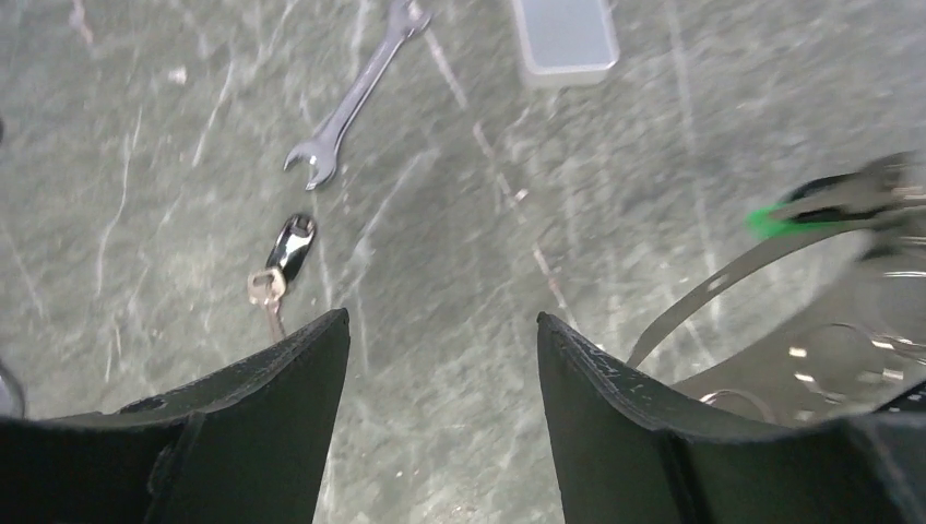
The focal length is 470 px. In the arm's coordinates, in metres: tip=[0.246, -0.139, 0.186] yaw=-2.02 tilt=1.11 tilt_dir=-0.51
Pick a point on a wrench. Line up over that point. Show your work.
Wrench: at (317, 152)
Spot straight below the gripper: (420, 347)
Error right in the picture ≈ -0.077 m
Error up in the picture ≈ 0.133 m
Picture right, in the arm's axes = (cos(yaw), sin(yaw)) = (cos(-2.02), sin(-2.02)) = (-0.434, -0.901)
Picture up, in the arm's axes = (-sin(yaw), cos(yaw)) = (0.901, -0.434)
Move = error right × picture right + error up × picture up = -0.077 × (-0.434, -0.901) + 0.133 × (0.901, -0.434) = (0.153, 0.012) m
Goal = tip + move = (0.246, -0.139) + (0.153, 0.012) = (0.399, -0.127) m
Length of the move = √(0.153² + 0.012²) = 0.153 m
Lined up already (within 0.02 m)? 0.153 ≥ 0.02, so no
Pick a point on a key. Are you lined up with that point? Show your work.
Key: at (264, 281)
Spot straight below the gripper: (420, 347)
Error right in the picture ≈ -0.105 m
Error up in the picture ≈ 0.041 m
Picture right, in the arm's axes = (cos(yaw), sin(yaw)) = (cos(-2.02), sin(-2.02)) = (-0.434, -0.901)
Picture up, in the arm's axes = (-sin(yaw), cos(yaw)) = (0.901, -0.434)
Move = error right × picture right + error up × picture up = -0.105 × (-0.434, -0.901) + 0.041 × (0.901, -0.434) = (0.083, 0.077) m
Goal = tip + move = (0.246, -0.139) + (0.083, 0.077) = (0.329, -0.062) m
Length of the move = √(0.083² + 0.077²) = 0.113 m
Lined up (within 0.02 m)? 0.113 ≥ 0.02, so no
